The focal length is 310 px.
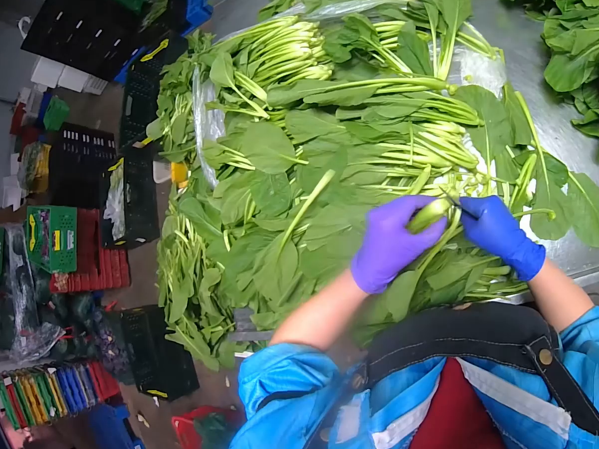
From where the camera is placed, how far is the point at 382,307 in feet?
1.347

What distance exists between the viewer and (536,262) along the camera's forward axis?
299 millimetres

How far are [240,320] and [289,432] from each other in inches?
19.90

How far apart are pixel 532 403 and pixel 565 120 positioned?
55.1 centimetres

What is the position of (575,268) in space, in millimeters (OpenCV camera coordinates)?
(495, 77, 387)

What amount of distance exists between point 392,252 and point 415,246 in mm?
28

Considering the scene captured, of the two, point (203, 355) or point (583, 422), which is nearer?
point (583, 422)

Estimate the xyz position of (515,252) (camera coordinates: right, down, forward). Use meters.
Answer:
(0.265, 0.034, 0.312)

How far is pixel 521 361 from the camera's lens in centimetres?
19.4

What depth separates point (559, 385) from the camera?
15.6 cm

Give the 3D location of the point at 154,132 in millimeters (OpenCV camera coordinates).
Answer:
(-600, -371, 1116)

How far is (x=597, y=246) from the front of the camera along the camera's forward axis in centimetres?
36.1

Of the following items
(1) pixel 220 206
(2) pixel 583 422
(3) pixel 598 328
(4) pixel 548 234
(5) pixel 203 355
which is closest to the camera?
(2) pixel 583 422

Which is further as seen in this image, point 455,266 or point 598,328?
point 455,266

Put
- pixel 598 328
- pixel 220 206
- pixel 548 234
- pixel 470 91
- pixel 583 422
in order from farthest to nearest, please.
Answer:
pixel 220 206 > pixel 470 91 > pixel 548 234 > pixel 598 328 > pixel 583 422

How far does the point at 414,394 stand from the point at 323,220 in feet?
1.277

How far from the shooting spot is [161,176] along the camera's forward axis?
1642mm

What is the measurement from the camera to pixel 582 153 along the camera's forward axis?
38.7cm

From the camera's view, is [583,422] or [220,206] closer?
[583,422]

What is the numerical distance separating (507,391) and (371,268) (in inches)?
8.10

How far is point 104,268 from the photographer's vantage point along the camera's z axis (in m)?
1.868

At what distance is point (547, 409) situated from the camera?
0.125m

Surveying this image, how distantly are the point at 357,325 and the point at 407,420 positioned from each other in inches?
11.32
